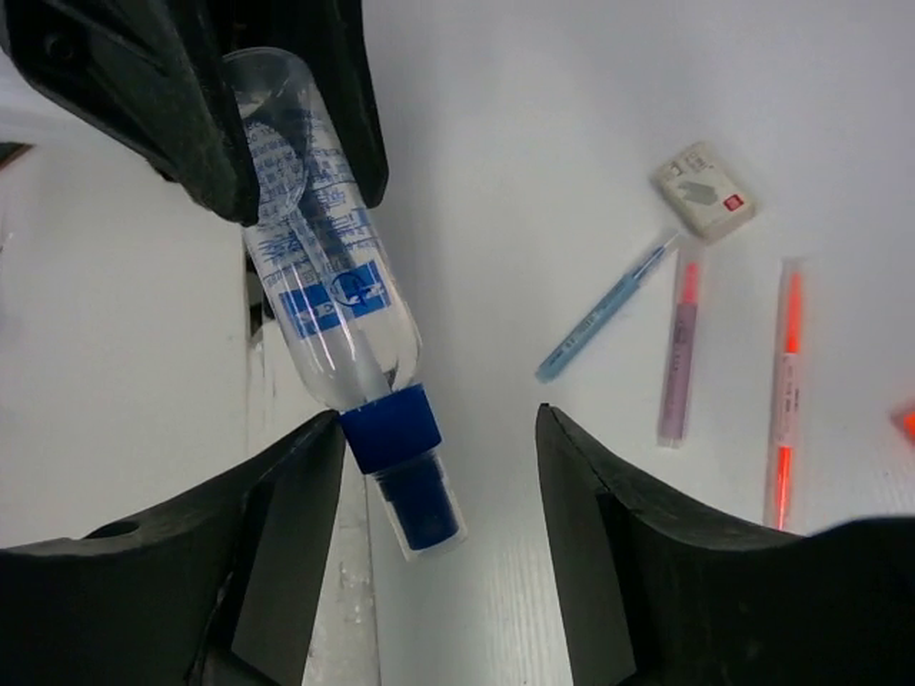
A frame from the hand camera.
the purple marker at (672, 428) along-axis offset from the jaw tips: 7.8 cm
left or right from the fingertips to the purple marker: right
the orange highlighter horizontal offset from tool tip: right: 16.5 cm
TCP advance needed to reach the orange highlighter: 6.0 cm
